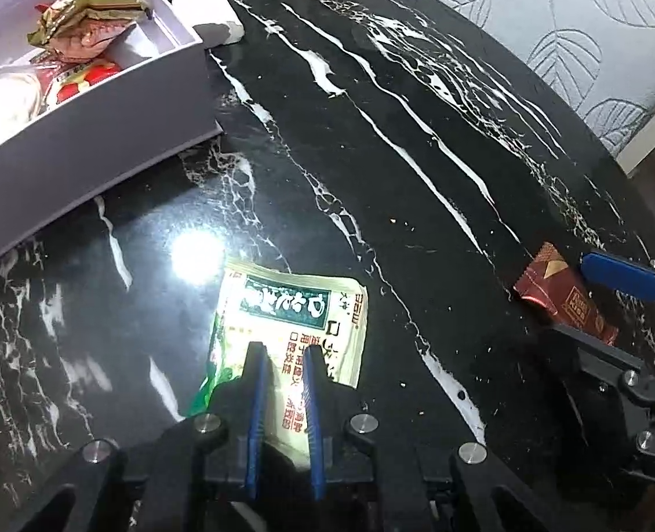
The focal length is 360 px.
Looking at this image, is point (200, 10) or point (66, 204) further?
point (200, 10)

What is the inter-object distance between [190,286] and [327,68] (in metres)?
0.159

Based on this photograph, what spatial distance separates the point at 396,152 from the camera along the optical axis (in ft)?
0.585

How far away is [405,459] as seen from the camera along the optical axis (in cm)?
6.6

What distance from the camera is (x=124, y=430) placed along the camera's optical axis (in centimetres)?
11.0

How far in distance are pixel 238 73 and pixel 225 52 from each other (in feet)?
0.092

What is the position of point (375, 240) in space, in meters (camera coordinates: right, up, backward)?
(0.021, 0.011, -0.156)

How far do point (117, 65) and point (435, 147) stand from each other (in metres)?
0.206

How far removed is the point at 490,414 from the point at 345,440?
3.53 inches

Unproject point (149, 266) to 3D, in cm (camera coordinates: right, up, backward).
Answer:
(-7.5, 0.0, -13.7)

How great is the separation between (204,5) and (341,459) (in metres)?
0.273

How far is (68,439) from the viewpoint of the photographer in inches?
4.05

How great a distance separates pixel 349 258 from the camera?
0.151 metres

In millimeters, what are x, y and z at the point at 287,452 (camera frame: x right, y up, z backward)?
(-13, -67, -115)

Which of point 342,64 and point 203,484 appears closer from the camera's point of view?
point 203,484

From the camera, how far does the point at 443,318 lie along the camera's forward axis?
0.146 m

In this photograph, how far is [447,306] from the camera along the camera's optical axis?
0.149 m

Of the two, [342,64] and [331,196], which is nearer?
[331,196]

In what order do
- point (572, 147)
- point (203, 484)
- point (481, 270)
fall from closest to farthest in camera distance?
point (203, 484), point (481, 270), point (572, 147)

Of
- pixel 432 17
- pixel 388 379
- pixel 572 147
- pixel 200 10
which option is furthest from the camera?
pixel 432 17

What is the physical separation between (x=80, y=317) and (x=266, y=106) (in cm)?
14.3

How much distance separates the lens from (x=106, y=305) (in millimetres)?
128

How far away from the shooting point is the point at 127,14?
148 mm
